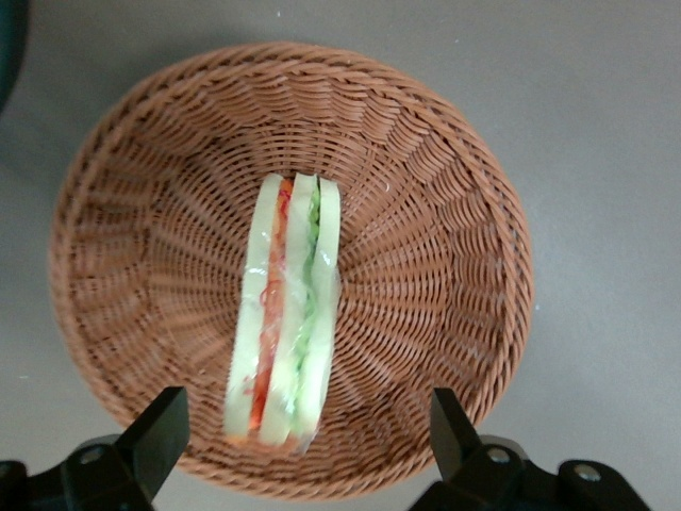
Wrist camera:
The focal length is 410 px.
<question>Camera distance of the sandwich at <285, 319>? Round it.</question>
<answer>24 cm</answer>
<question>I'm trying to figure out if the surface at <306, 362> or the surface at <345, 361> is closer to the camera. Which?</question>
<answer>the surface at <306, 362></answer>
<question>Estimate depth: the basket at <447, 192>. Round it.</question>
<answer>25 cm</answer>
